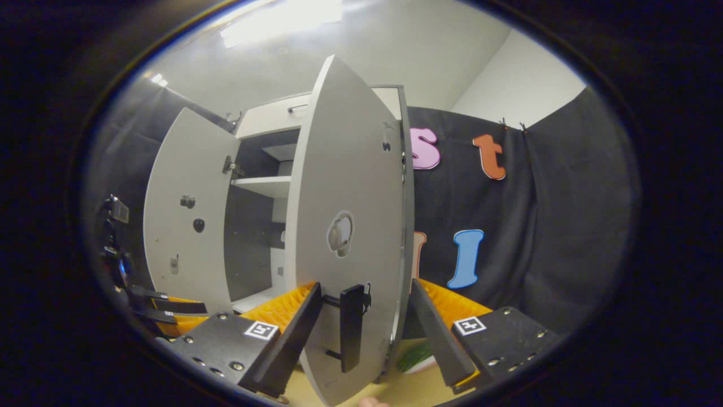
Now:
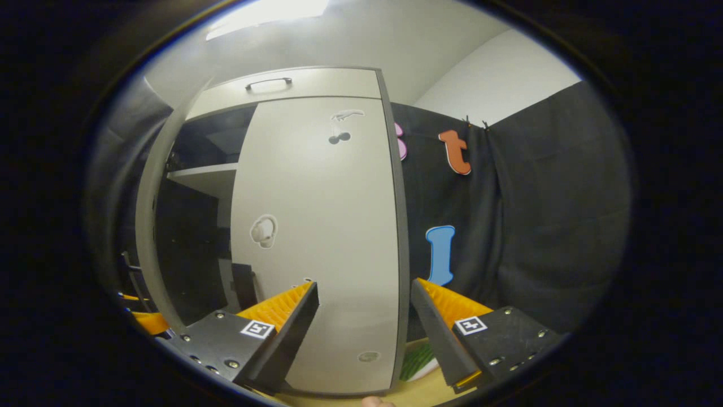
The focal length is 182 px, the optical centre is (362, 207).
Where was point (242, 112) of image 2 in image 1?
[288, 133]
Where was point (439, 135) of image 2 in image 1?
[473, 141]
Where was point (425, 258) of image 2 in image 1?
[450, 259]
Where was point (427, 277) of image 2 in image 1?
[447, 278]
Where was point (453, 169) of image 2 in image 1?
[487, 175]
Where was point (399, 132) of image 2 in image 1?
[432, 139]
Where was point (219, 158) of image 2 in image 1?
[274, 167]
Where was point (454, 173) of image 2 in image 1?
[488, 178]
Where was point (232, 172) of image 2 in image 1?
[287, 182]
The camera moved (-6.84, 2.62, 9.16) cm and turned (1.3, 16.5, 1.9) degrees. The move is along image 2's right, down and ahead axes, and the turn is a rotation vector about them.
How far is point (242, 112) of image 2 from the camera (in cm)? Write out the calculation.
In image 1: (288, 133)
Lens distortion: too large to triangulate
Depth ≈ 32.4 cm
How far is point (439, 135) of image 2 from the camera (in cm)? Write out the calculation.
In image 1: (473, 141)
Lens distortion: too large to triangulate
Depth ≈ 81.8 cm
